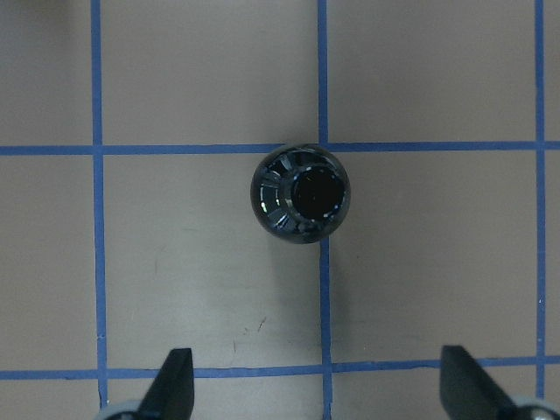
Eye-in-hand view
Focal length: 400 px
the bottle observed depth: 19 cm
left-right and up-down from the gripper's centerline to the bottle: left by 0 cm, then up by 7 cm
